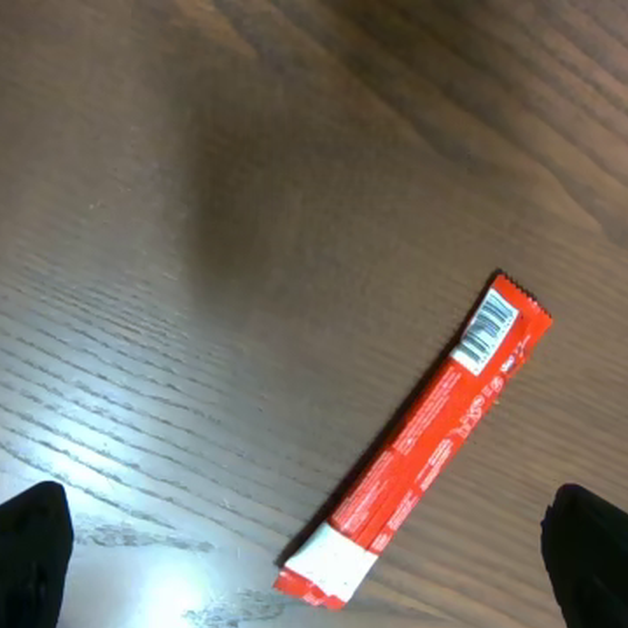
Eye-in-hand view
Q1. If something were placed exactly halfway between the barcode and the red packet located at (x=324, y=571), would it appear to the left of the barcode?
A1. yes

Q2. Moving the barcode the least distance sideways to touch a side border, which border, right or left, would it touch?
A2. right

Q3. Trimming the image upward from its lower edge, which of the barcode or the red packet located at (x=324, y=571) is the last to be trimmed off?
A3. the barcode

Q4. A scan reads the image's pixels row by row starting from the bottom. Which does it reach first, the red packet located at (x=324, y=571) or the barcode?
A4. the red packet

